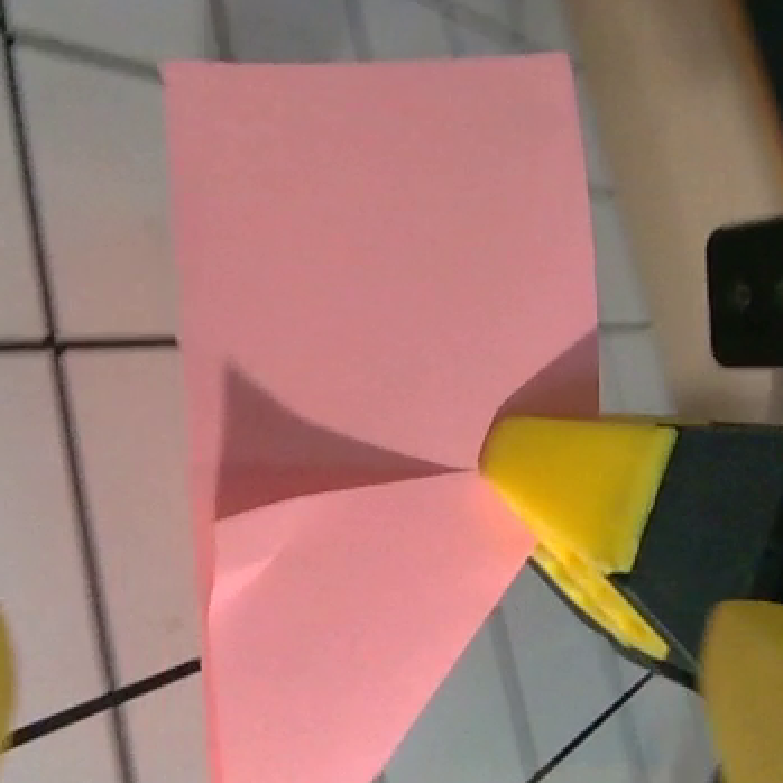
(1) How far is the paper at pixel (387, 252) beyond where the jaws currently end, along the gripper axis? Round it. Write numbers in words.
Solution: Twelve centimetres.
